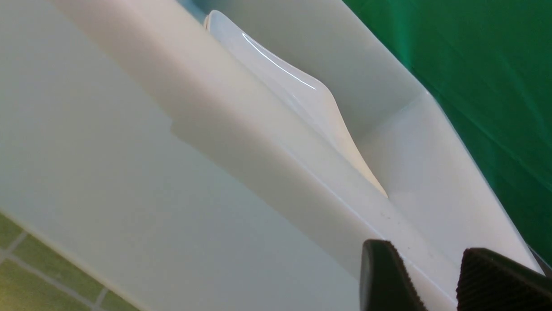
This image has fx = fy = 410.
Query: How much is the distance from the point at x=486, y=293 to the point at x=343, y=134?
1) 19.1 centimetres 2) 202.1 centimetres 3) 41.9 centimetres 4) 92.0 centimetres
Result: 3
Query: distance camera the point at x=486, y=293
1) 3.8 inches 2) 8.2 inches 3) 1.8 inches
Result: 1
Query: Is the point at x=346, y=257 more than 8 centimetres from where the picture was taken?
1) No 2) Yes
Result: 2
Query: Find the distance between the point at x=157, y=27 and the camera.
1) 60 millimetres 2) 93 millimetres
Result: 2
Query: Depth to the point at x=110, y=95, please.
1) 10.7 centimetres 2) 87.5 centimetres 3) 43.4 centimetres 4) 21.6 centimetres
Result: 1
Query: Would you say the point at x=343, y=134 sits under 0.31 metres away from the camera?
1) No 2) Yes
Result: 1
